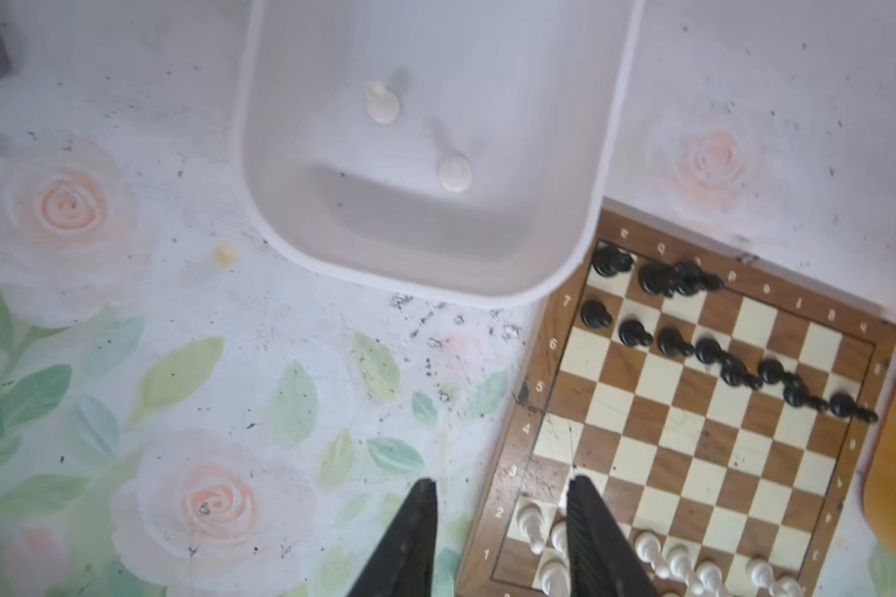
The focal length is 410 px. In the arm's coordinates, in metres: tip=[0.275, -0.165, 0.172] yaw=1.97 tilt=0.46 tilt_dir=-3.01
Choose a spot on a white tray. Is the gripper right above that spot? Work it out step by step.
White tray: at (488, 17)
Going straight down, the gripper lands at: (467, 353)
Offset right in the picture ≈ 0.013 m
Offset up in the picture ≈ 0.189 m
Picture right, in the arm's axes = (cos(yaw), sin(yaw)) = (cos(1.97), sin(1.97)) = (-0.389, 0.921)
Picture up, in the arm's axes = (-sin(yaw), cos(yaw)) = (-0.921, -0.389)
Move = offset right * picture right + offset up * picture up = 0.013 * (-0.389, 0.921) + 0.189 * (-0.921, -0.389) = (-0.179, -0.062) m
Target = tip + move = (0.275, -0.165) + (-0.179, -0.062) = (0.096, -0.227) m
Distance to move = sqrt((-0.179)^2 + (-0.062)^2) = 0.189 m
Lined up (within 0.02 m)? 0.189 >= 0.02, so no
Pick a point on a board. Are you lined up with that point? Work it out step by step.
Board: at (717, 468)
Going straight down, the gripper lands at: (467, 353)
Offset right in the picture ≈ 0.162 m
Offset up in the picture ≈ -0.072 m
Picture right, in the arm's axes = (cos(yaw), sin(yaw)) = (cos(1.97), sin(1.97)) = (-0.389, 0.921)
Picture up, in the arm's axes = (-sin(yaw), cos(yaw)) = (-0.921, -0.389)
Move = offset right * picture right + offset up * picture up = 0.162 * (-0.389, 0.921) + (-0.072) * (-0.921, -0.389) = (0.003, 0.177) m
Target = tip + move = (0.275, -0.165) + (0.003, 0.177) = (0.278, 0.012) m
Distance to move = sqrt(0.003^2 + 0.177^2) = 0.177 m
Lined up (within 0.02 m)? 0.177 >= 0.02, so no
